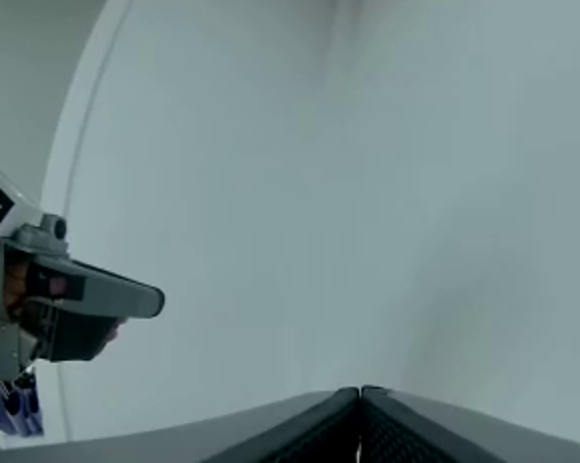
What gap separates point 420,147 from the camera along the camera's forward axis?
0.75 meters

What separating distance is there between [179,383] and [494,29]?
1515 millimetres

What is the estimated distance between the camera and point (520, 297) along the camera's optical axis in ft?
1.39

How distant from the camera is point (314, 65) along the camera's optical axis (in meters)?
1.38

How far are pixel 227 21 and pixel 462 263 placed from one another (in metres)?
1.42

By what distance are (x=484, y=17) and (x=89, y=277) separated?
92.2 centimetres

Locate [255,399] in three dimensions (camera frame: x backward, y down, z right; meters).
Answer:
(-1.172, 0.689, -0.164)

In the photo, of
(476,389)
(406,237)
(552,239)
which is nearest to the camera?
(552,239)

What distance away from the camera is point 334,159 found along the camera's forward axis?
4.029ft

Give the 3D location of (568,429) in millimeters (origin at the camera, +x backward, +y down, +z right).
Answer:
(-286, 320, 416)

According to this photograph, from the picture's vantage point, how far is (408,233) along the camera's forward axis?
2.433 feet

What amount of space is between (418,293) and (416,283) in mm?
26

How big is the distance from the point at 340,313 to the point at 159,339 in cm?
68.2

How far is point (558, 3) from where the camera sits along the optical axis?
37.1cm

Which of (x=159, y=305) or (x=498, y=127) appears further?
(x=498, y=127)

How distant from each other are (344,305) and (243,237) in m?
0.49

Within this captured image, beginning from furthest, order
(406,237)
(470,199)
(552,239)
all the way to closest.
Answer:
(406,237)
(470,199)
(552,239)

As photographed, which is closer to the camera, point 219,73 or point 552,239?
point 552,239

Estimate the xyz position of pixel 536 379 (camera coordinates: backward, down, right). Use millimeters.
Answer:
(-362, 256, 401)

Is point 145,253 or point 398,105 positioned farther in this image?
point 145,253

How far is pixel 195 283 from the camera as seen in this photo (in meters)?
1.16

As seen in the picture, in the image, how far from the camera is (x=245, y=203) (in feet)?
4.07

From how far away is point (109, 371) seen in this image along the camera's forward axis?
102.9 centimetres
